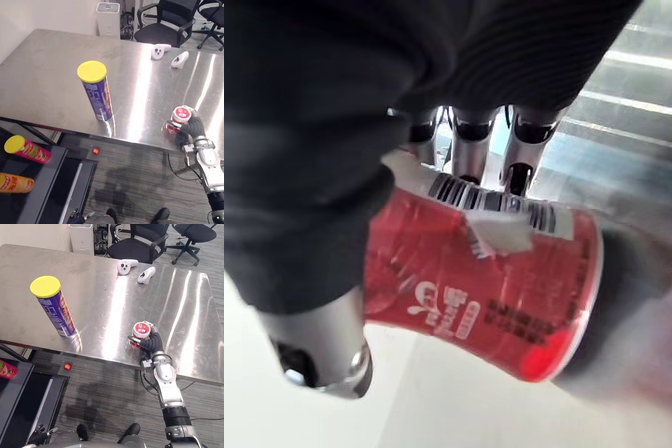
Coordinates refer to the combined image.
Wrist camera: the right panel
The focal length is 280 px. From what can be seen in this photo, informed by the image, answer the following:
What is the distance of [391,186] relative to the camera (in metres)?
0.068

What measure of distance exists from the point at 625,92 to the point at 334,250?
0.729ft

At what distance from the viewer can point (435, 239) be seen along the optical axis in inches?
4.37

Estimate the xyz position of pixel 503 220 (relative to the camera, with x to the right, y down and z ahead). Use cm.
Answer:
(2.2, -0.2, 12.0)

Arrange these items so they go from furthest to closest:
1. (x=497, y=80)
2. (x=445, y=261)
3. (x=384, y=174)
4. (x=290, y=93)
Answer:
(x=445, y=261) → (x=497, y=80) → (x=384, y=174) → (x=290, y=93)

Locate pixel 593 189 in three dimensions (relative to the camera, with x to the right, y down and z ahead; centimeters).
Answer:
(10.6, -2.5, 22.4)

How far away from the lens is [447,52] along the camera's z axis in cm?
5.7

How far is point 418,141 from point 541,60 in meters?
0.080

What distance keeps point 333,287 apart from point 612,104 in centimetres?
22.2

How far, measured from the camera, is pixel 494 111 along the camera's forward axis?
132 millimetres

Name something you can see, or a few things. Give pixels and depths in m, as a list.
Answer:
- tub (485,290): 0.113 m

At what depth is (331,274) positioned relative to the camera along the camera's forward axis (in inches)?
2.41

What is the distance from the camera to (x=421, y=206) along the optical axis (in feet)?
0.368

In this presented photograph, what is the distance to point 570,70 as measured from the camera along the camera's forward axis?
0.275 ft

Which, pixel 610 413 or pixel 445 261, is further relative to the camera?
pixel 610 413

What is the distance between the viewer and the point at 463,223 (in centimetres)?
11.6

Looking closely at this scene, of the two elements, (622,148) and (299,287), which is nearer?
(299,287)

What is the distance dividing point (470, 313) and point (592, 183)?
16.2 centimetres
